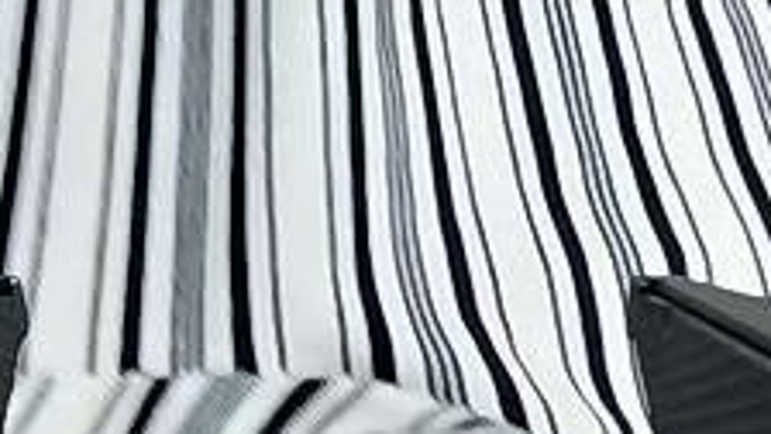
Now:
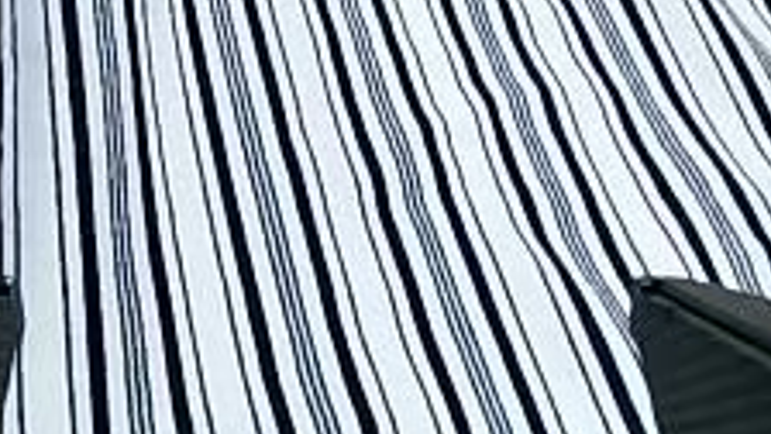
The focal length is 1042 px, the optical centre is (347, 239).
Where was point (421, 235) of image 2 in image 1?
[737, 30]
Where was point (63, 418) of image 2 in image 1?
[319, 214]
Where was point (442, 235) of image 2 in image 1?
[763, 32]
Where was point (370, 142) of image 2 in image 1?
out of view
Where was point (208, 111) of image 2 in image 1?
out of view
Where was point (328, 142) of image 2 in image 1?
out of view
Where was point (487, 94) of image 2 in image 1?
out of view
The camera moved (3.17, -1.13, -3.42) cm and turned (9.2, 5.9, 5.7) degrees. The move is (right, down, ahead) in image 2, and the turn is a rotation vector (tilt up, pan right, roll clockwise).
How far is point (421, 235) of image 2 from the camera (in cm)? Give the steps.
Same point in image 1: (737, 30)
Lens distortion: small
Without the rotation = (737, 30) rotated by (-9.2, -5.9, -5.7) degrees = (599, 173)
Shift in x = 599 - 421 = 178 px
Pixels from centre = 599 - 347 = 252 px
Depth = (focal length * move right - pixels from centre * move ahead) / shift = (1042 * 3.17 - 252 * (-3.42)) / 178 = (3303.14 - (-861.84)) / 178 = 4164.98 / 178 = 23.4 cm
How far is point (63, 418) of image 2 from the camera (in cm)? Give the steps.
Same point in image 1: (319, 214)
Lens distortion: small
Without the rotation = (319, 214) rotated by (-9.2, -5.9, -5.7) degrees = (216, 391)
Shift in x = 216 - 63 = 153 px
Pixels from centre = 216 - 347 = -131 px
Depth = (focal length * move right - pixels from centre * move ahead) / shift = (1042 * 3.17 - (-131) * (-3.42)) / 153 = (3303.14 - 448.02) / 153 = 2855.12 / 153 = 18.7 cm
